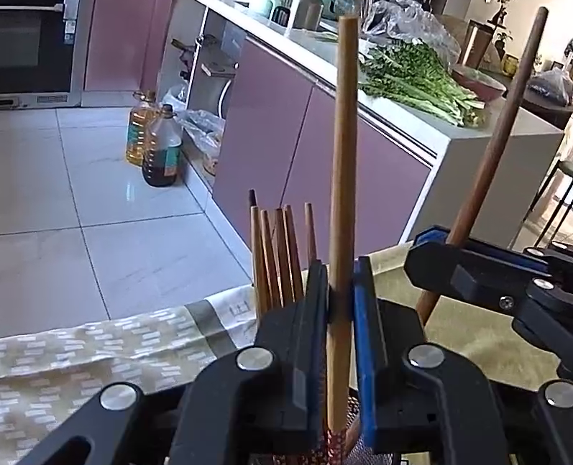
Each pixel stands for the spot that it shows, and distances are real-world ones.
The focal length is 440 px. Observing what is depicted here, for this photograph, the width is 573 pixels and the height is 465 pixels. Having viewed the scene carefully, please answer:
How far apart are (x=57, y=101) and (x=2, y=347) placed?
2188 mm

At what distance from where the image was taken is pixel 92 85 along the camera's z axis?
7.009 ft

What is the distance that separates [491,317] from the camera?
47.8 cm

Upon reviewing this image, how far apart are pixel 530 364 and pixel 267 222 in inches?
14.45

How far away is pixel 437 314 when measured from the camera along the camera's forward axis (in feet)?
1.54

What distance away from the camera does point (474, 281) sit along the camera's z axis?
5.71 inches

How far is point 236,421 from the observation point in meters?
0.07

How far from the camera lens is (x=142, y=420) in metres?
0.07

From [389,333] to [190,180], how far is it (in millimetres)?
1816

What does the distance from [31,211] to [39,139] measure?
0.56m

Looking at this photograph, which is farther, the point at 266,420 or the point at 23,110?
the point at 23,110

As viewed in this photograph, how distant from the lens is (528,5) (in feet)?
13.68

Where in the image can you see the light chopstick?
(344, 198)

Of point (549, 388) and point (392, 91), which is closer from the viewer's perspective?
point (549, 388)

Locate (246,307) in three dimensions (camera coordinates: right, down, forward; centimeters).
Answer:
(-3.7, 7.1, 41.2)

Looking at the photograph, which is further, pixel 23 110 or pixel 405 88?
pixel 23 110

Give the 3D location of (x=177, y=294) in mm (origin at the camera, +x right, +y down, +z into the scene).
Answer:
(-350, 205, 1396)

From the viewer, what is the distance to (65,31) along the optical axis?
73.42 inches
